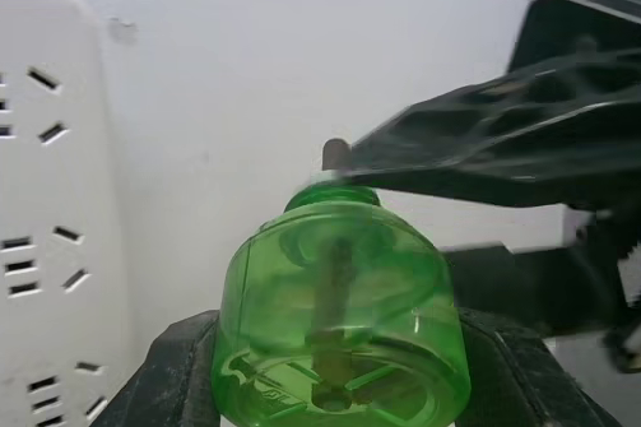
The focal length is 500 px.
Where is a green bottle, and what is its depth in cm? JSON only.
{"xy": [339, 356], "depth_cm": 7.1}
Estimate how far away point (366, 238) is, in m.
0.082
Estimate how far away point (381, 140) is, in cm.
9.1
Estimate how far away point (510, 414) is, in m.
0.069
